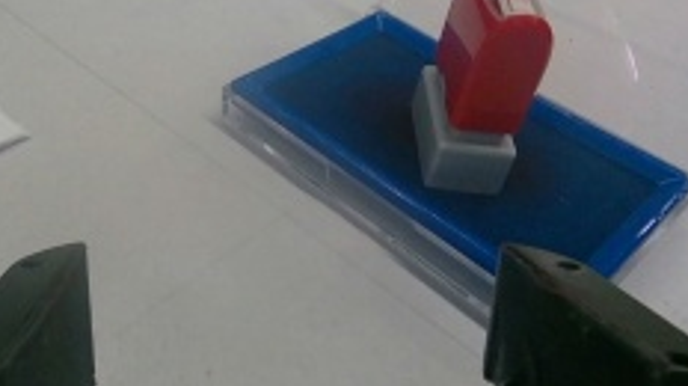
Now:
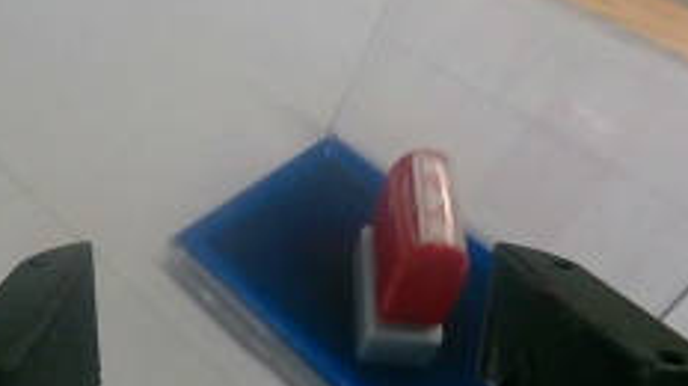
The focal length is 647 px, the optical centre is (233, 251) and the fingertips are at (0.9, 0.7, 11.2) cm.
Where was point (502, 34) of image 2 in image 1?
out of view
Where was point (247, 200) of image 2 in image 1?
[301, 56]
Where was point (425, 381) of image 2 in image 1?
[500, 202]
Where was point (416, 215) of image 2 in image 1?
out of view
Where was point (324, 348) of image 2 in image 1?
[390, 174]
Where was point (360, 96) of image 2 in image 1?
out of view
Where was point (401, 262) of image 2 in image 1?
[476, 60]
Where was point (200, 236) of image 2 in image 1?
[256, 84]
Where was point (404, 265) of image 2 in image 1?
[482, 57]
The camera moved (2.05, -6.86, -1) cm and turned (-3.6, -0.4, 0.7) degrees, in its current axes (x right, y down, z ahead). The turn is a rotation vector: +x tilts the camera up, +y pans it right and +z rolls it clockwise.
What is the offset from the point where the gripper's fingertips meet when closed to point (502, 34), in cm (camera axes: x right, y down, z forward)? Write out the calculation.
Same point in image 1: out of view, so can't triangulate
Estimated depth: about 24.1 cm
Right of the camera = (x - centre x) * depth / focal length = (502 - 233) * 24.1 / 647 = 10.0 cm
Down from the camera = (y - centre y) * depth / focal length = (34 - 251) * 24.1 / 647 = -8.1 cm
From the fingertips = (right, down, depth) - fingertips = (10.0, -8.1, 24.1) - (0.9, 0.7, 11.2) = (9.1, -8.8, 12.9) cm
Between the fingers? no
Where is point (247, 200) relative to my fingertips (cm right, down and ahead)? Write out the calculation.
Same point in image 1: (301, 56)
Lens distortion: small
Without the rotation = (301, 56) rotated by (3.6, 0.4, -0.7) degrees = (304, 10)
Shift in y = 10 - 200 = -190 px
Pixels from centre = 10 - 251 = -241 px
Depth = (focal length * move down - pixels from centre * move ahead) / shift = (647 * (-6.86) - (-241) * (-1)) / (-190) = (-4438.42 - 241) / (-190) = -4679.42 / (-190) = 24.6 cm
Right of the camera = (x - centre x) * depth / focal length = (247 - 233) * 24.6 / 647 = 0.5 cm
Down from the camera = (y - centre y) * depth / focal length = (200 - 251) * 24.6 / 647 = -1.9 cm
From the fingertips = (right, down, depth) - fingertips = (0.5, -1.9, 24.6) - (0.9, 0.7, 11.2) = (-0.4, -2.6, 13.4) cm
Between the fingers? no
